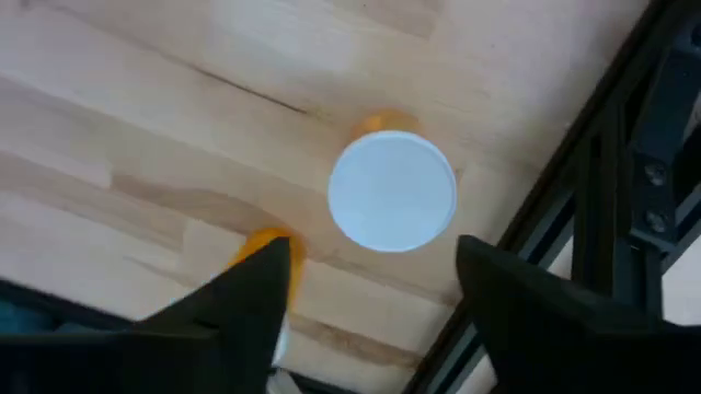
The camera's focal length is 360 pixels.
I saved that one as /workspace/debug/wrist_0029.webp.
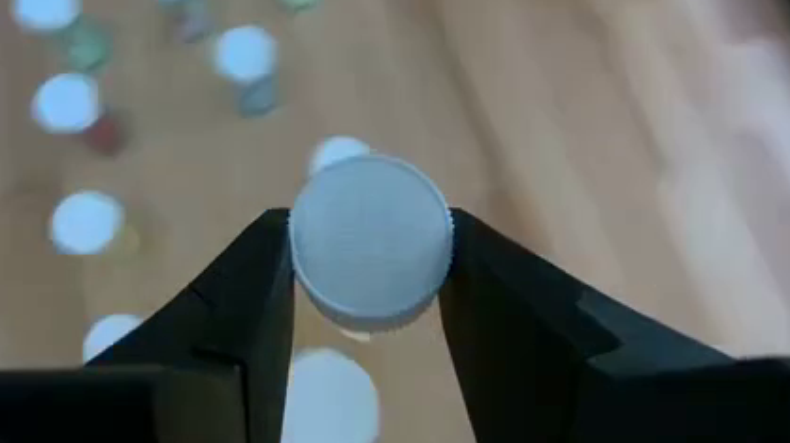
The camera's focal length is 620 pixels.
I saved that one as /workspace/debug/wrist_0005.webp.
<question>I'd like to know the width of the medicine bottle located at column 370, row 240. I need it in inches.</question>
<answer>About 1.1 in.</answer>
